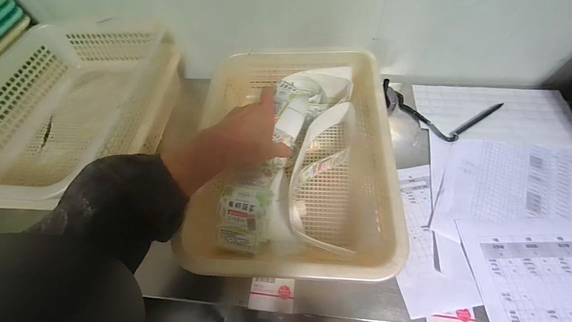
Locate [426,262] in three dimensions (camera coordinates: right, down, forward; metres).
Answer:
(0.199, 0.144, 0.355)

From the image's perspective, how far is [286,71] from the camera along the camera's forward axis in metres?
0.454

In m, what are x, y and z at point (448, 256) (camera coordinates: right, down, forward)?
(0.229, 0.135, 0.355)

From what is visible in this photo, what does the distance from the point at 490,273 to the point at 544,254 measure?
0.087 meters

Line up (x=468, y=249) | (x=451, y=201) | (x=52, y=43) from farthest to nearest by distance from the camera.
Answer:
(x=52, y=43) → (x=451, y=201) → (x=468, y=249)

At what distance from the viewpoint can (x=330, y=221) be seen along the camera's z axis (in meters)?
0.375

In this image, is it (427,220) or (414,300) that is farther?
(427,220)

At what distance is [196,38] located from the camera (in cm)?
58.0

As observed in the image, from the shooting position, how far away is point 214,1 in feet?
1.831

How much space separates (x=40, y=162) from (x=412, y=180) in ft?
2.042

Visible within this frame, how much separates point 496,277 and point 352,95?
1.089ft

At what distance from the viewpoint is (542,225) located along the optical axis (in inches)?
14.52

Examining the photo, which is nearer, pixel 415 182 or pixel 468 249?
pixel 468 249

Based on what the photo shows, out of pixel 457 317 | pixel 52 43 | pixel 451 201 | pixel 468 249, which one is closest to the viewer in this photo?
pixel 457 317

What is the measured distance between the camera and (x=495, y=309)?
0.321 meters

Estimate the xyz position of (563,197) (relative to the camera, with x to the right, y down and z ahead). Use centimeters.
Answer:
(43.1, 5.7, 39.0)

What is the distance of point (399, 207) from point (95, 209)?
0.299 meters

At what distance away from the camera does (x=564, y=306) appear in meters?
0.318

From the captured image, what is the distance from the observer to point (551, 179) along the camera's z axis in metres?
0.408

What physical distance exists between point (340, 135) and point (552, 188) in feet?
1.125

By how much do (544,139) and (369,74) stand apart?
0.344 metres

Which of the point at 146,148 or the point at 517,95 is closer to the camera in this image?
the point at 146,148

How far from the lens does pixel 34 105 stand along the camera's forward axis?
45.7 centimetres
